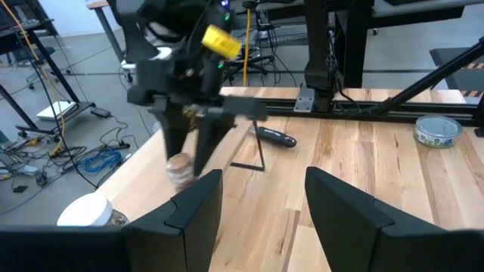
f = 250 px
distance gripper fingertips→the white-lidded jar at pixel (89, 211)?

20.3 centimeters

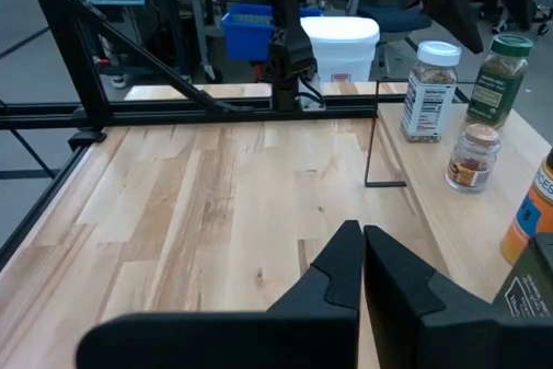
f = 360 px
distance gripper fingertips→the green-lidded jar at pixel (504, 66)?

38.9 centimeters

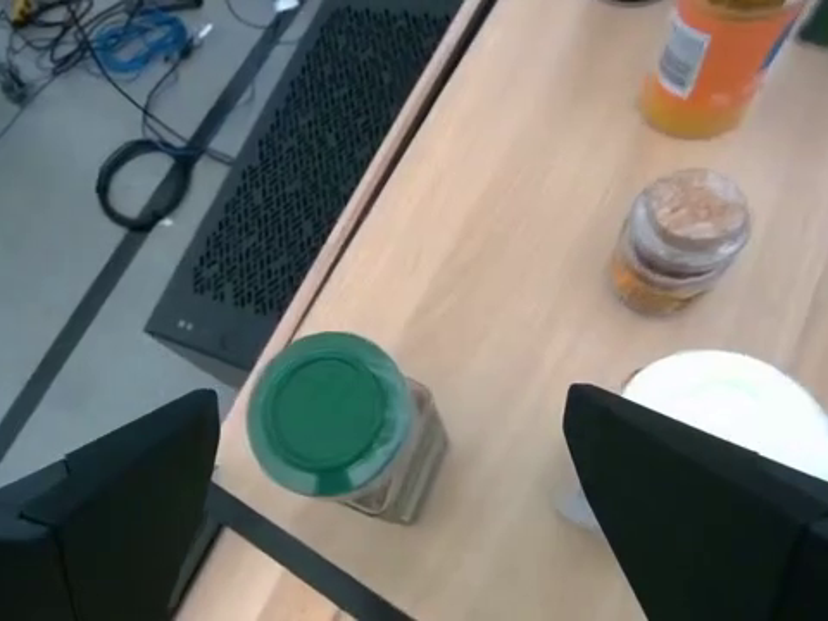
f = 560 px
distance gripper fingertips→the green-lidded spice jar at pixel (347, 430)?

3.6 centimeters

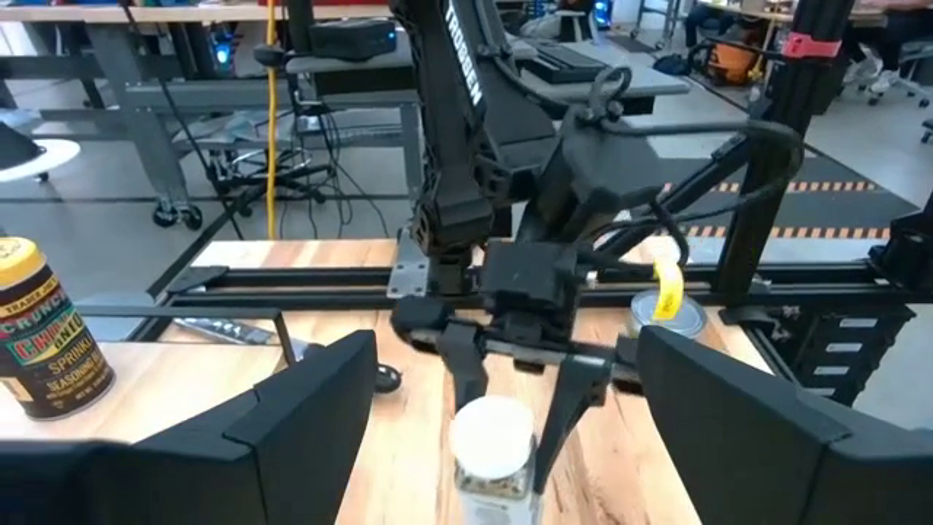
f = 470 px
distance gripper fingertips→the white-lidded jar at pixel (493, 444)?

16.3 centimeters

